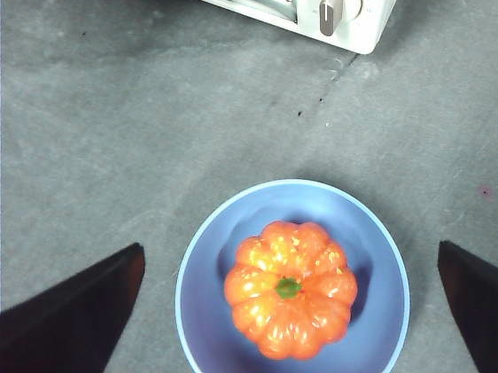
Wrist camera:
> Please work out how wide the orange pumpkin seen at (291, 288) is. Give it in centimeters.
7.7 centimeters
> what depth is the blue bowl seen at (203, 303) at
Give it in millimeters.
256 millimeters
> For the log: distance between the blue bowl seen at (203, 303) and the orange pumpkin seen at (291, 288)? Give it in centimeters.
6.5 centimeters
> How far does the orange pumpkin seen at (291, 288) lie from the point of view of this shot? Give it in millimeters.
228 millimeters
